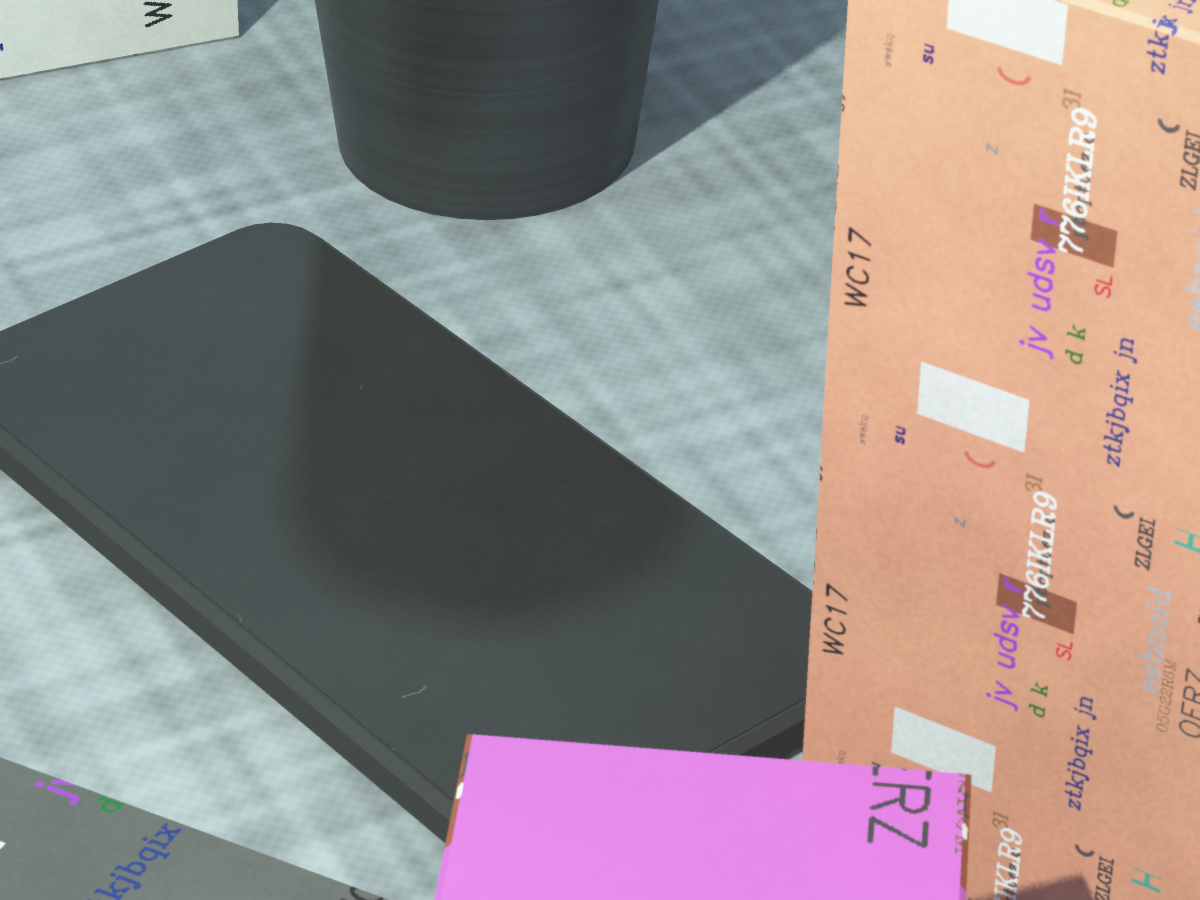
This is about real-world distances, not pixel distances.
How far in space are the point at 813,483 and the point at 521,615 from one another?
6.5 cm

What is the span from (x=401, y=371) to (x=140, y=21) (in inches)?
4.81

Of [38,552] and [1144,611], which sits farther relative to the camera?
[38,552]

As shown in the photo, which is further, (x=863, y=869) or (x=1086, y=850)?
(x=1086, y=850)

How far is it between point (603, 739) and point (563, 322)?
0.386ft

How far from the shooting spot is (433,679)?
1.993 ft

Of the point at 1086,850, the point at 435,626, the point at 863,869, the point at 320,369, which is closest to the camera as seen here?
the point at 863,869

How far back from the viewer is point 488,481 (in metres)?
0.646

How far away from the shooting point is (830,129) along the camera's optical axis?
0.746 metres

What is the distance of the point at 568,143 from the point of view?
71.4 cm

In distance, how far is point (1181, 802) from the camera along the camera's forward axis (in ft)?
1.625

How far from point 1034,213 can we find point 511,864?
0.310 feet

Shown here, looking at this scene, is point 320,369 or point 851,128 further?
point 320,369

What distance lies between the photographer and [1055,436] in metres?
0.476

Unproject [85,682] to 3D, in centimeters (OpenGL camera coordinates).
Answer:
(-7.7, -3.5, -61.8)

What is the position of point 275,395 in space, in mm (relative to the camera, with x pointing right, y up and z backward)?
(-52, 9, -664)

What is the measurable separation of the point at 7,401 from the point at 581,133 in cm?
11.6

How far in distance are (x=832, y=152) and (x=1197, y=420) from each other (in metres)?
0.282

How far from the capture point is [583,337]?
27.27 inches

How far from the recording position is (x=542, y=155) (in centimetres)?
71.3

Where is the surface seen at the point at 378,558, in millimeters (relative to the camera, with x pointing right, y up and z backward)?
(-34, -17, -630)

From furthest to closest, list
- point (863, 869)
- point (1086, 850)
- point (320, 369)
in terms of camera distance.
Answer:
1. point (320, 369)
2. point (1086, 850)
3. point (863, 869)

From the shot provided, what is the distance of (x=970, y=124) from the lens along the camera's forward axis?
46.0 cm
